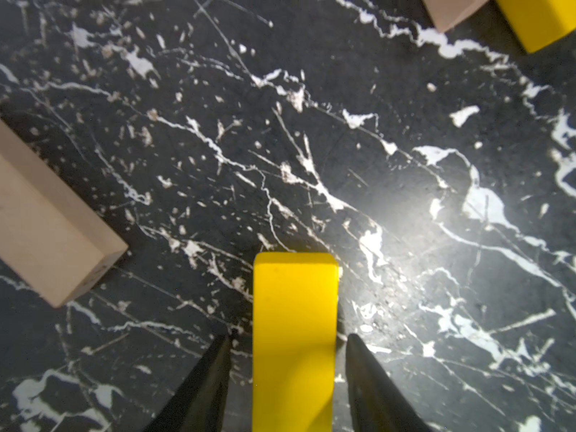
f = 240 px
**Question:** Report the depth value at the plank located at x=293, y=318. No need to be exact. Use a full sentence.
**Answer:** The plank located at x=293, y=318 is at a depth of 75 millimeters.

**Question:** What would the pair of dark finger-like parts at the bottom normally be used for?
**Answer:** They are normally used for gripping and picking up objects.

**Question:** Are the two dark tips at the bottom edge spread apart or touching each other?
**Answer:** Spread apart

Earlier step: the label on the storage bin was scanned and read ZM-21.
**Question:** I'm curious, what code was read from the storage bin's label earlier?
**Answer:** The code read from the storage bin's label was ZM-21.

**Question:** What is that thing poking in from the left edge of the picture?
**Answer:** It is a tan, rectangular block.

